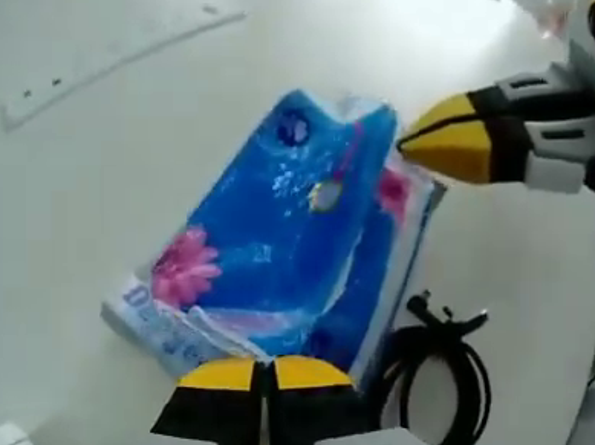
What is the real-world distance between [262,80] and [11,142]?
0.768 feet

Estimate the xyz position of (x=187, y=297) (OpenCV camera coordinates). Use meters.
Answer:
(-0.044, 0.031, 0.124)

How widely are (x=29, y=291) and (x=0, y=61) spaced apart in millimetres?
308

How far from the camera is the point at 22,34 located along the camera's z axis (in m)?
0.25

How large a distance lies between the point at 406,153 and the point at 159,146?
16.9 centimetres

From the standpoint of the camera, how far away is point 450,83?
35.7cm

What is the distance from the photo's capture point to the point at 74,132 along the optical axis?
20.7 centimetres

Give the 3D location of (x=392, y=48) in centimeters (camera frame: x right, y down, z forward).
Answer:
(12.8, -21.9, 36.1)

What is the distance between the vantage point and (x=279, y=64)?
290mm

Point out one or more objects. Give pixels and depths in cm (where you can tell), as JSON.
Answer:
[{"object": "coiled black cable", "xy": [441, 369]}, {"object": "white power strip", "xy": [117, 64], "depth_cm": 25.0}, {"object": "white cap", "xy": [6, 439]}, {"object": "round white table", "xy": [9, 208], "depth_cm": 16.6}, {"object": "blue tissue pack", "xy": [277, 231], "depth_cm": 14.7}]

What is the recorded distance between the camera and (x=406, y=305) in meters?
0.20

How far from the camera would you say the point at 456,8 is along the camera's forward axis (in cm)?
56.8

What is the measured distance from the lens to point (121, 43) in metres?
0.27

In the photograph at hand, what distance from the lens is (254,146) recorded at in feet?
0.53

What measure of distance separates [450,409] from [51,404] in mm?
252

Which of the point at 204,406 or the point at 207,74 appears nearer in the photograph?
the point at 204,406

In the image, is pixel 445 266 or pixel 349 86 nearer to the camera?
pixel 445 266

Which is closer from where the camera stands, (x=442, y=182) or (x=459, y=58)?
(x=442, y=182)
